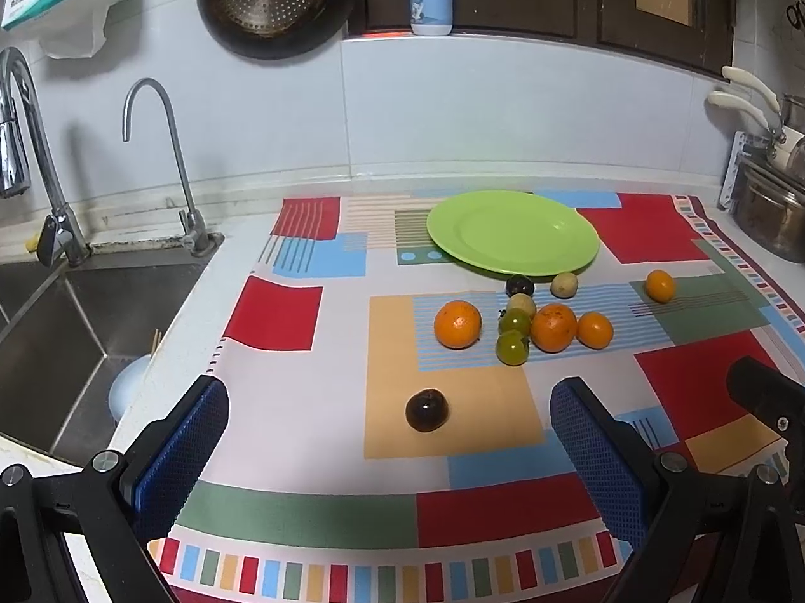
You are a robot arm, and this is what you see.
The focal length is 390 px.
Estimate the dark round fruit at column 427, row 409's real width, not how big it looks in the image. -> 3.0 cm
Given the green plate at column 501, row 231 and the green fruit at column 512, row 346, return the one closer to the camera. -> the green fruit
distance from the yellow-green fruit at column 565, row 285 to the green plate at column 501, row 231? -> 14.4 cm
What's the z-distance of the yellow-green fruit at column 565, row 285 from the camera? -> 36.3 cm
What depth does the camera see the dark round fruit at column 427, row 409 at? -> 25.0 cm
